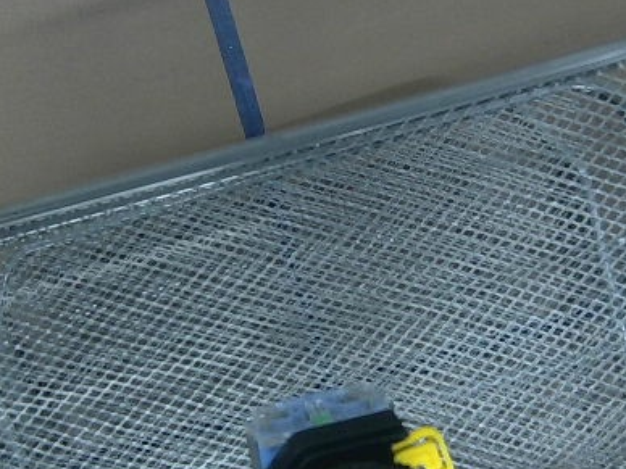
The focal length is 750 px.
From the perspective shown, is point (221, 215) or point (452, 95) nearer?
point (452, 95)

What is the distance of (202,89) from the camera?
0.347 meters

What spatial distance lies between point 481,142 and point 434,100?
6.31 inches

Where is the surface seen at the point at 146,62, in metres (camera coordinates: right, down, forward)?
(-0.076, -0.078, 0.344)

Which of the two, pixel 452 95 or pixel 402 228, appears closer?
pixel 452 95

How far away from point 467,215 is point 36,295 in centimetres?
20.8

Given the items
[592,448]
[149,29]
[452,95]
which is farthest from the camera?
[592,448]

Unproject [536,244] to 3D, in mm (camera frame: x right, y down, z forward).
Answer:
(107, 5, 358)

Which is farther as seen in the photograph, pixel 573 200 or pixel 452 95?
pixel 573 200

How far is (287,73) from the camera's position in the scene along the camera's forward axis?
0.348 meters

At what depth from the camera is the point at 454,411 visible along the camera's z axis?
14.21 inches

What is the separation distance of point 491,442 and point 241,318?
0.447ft

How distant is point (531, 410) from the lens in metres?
0.362

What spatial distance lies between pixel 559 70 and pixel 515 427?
0.725 feet

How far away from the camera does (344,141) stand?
20.1cm

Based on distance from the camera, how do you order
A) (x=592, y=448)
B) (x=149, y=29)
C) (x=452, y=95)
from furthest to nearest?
(x=592, y=448), (x=149, y=29), (x=452, y=95)

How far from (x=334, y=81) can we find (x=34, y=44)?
0.136 meters

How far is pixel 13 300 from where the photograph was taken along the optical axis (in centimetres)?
36.0

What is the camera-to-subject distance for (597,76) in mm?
194

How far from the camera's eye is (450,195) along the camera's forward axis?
35.3 cm

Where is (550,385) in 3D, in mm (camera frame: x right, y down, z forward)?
(116, 74, 362)

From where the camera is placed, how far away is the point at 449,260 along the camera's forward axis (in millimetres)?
357
